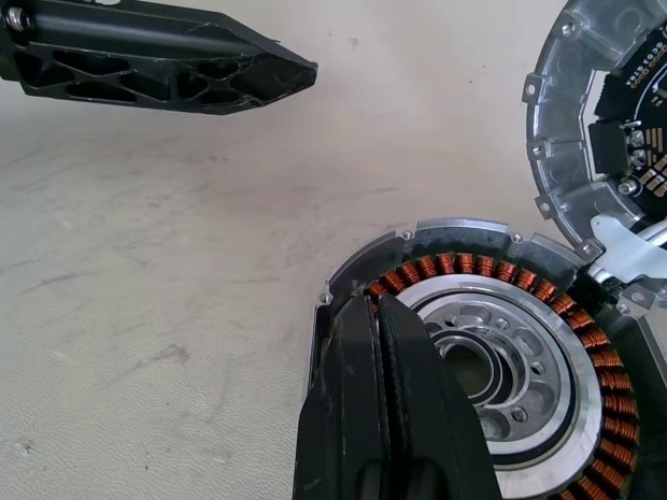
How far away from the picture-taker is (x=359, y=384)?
68 millimetres

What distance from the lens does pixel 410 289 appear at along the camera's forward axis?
12.0cm

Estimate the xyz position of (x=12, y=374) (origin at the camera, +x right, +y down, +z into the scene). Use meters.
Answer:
(-0.098, 0.038, 0.127)

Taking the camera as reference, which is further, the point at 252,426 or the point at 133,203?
the point at 133,203

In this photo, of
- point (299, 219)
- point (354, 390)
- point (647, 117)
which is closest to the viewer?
point (354, 390)

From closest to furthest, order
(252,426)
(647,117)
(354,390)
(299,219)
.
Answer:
(354,390) → (647,117) → (252,426) → (299,219)

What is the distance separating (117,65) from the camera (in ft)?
0.348

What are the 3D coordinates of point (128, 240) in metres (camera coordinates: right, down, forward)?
(-0.078, -0.004, 0.160)

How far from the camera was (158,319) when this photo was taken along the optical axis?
139 mm

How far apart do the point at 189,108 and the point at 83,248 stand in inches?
3.02

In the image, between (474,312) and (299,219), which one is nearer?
(474,312)

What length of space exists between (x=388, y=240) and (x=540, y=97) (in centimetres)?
5.5

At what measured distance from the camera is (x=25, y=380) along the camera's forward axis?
12.6 centimetres

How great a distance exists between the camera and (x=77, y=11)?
9.9 centimetres

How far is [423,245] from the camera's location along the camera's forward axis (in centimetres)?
13.0

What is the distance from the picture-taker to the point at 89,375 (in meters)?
0.127

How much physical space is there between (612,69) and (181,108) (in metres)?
0.110

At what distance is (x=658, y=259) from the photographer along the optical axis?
0.100 m

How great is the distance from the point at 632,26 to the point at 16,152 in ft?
0.774

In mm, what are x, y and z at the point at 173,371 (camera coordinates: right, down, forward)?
(-48, 37, 128)

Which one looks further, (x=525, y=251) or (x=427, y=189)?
(x=427, y=189)

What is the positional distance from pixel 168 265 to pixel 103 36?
3.06 inches

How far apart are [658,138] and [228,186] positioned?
0.145m
